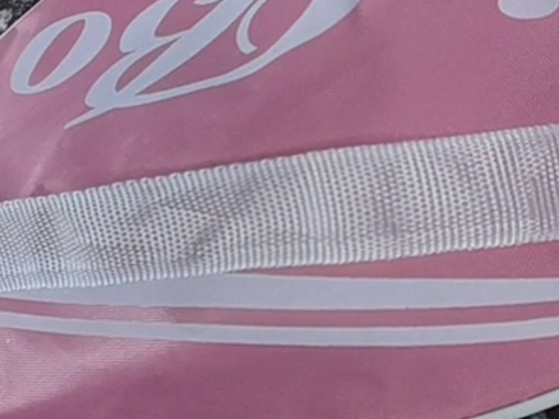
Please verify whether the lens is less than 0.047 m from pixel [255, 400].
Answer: No.
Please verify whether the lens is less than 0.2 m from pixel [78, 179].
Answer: Yes.
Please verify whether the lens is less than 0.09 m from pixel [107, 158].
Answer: No.
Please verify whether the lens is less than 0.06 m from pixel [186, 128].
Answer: No.
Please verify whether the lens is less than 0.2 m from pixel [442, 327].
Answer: Yes.
